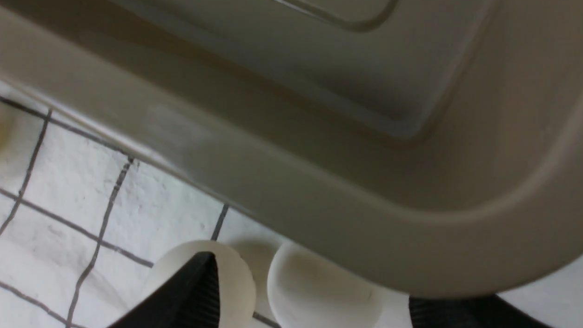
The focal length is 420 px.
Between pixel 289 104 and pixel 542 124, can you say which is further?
pixel 289 104

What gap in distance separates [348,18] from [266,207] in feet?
0.368

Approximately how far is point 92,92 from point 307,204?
50mm

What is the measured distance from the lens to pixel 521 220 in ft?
0.224

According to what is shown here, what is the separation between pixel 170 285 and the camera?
95 millimetres

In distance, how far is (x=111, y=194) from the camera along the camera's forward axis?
0.187 m

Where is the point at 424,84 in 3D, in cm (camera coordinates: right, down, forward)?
(5.0, -3.0, 15.8)

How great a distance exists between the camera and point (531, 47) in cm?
11.1

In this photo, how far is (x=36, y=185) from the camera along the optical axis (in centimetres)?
19.6

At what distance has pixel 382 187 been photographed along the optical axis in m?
0.079

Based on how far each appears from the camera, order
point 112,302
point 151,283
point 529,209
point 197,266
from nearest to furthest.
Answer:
1. point 529,209
2. point 197,266
3. point 151,283
4. point 112,302

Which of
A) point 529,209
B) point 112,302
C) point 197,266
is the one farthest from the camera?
point 112,302

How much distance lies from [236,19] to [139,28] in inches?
1.51

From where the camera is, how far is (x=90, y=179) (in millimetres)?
190

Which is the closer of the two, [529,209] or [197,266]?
[529,209]

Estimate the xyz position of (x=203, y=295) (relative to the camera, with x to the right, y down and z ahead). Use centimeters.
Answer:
(-2.1, 3.2, 10.1)

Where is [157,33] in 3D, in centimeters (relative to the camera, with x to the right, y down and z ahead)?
(-5.5, -5.3, 17.4)

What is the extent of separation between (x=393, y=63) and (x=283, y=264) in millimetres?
85

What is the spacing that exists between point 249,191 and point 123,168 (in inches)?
4.93

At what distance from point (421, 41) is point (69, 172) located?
0.526ft

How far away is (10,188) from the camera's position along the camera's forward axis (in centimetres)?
19.9

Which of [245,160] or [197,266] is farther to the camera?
[197,266]

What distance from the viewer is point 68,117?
0.090 meters
